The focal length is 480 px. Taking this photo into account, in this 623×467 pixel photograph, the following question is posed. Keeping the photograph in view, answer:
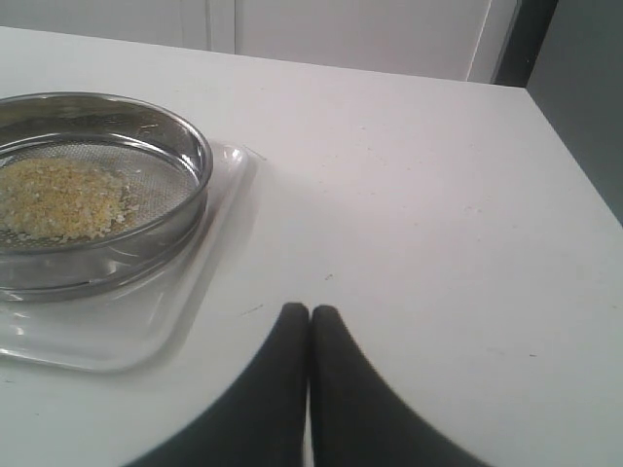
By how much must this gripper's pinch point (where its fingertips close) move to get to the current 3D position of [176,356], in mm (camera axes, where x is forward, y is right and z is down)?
(167, -79, 53)

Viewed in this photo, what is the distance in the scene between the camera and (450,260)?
0.377m

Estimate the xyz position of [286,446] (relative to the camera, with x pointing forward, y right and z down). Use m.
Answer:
(0.063, -0.003, 0.030)

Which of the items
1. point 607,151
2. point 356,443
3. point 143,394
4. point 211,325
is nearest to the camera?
point 356,443

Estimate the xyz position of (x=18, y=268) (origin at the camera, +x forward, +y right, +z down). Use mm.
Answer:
(273, -165, 30)

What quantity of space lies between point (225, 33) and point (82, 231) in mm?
582

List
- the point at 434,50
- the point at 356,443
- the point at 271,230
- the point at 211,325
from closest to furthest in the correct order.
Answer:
the point at 356,443 → the point at 211,325 → the point at 271,230 → the point at 434,50

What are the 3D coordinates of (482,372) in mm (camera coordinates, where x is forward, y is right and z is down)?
(296, 105, 97)

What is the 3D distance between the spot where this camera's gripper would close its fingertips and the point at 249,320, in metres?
0.201

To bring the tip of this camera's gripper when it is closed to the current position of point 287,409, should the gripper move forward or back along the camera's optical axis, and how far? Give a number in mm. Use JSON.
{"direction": "back", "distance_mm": 47}

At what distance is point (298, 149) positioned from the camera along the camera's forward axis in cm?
49.6

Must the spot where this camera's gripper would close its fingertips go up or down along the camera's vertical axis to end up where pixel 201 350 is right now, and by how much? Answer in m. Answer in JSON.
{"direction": "down", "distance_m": 0.051}

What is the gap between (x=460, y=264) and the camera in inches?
14.74

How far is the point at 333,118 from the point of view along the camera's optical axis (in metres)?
0.559

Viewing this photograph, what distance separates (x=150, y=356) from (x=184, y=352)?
19 millimetres

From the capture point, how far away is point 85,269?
0.960 feet

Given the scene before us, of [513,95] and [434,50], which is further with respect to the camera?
[434,50]

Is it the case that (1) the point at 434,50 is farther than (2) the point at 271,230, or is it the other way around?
(1) the point at 434,50

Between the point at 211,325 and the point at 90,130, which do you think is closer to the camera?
the point at 211,325

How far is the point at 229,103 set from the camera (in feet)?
1.858

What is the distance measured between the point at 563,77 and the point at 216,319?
1.935 ft

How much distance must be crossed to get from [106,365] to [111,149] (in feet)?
0.733

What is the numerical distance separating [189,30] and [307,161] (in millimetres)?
483

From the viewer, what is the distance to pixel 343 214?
1.355 feet

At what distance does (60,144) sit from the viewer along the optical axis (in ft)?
1.396

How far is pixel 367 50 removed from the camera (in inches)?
32.14

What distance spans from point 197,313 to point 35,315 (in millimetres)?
97
